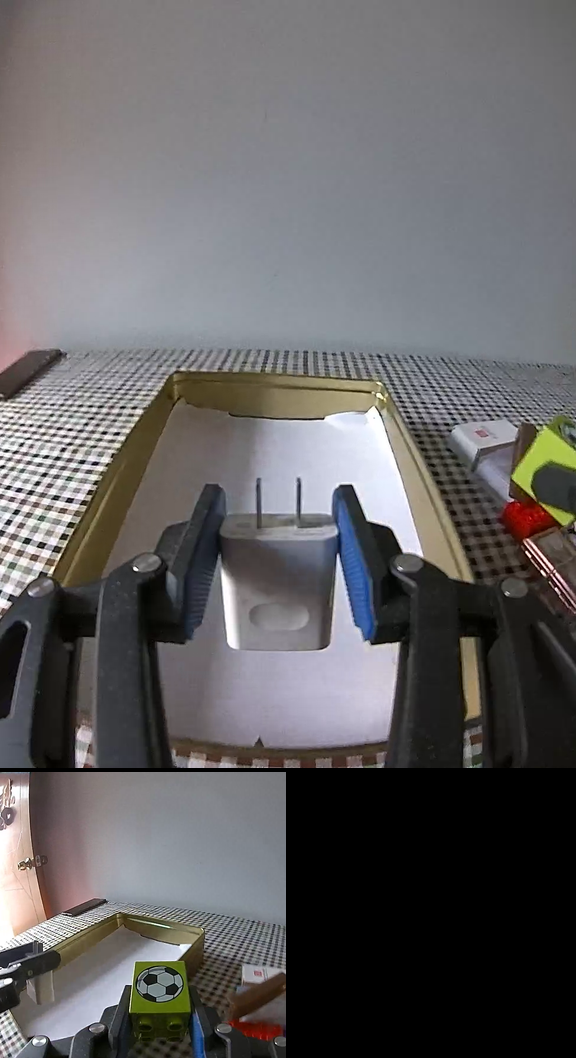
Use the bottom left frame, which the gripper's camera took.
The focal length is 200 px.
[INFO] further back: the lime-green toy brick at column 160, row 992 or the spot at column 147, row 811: the spot at column 147, row 811
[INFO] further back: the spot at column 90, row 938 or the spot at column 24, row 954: the spot at column 90, row 938
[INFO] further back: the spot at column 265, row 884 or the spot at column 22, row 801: the spot at column 22, row 801
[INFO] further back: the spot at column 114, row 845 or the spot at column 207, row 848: the spot at column 114, row 845
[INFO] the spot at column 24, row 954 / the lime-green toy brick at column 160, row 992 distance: 6.3 in
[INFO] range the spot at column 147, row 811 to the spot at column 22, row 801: 28.4 in
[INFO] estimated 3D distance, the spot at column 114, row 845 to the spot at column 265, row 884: 19.7 in
